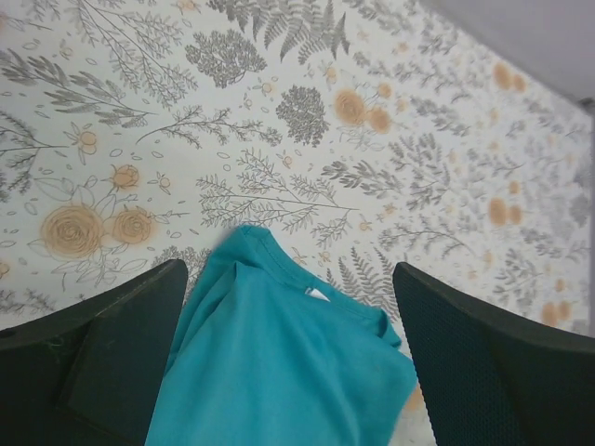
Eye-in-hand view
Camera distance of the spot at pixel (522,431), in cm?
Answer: 6.8 cm
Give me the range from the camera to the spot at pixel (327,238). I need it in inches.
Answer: 14.3 in
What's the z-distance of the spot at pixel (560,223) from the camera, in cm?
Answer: 56.1 cm
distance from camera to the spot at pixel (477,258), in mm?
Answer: 464 mm
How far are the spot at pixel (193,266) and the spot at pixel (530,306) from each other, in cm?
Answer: 47.2 cm
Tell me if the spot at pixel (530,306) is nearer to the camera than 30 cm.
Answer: No
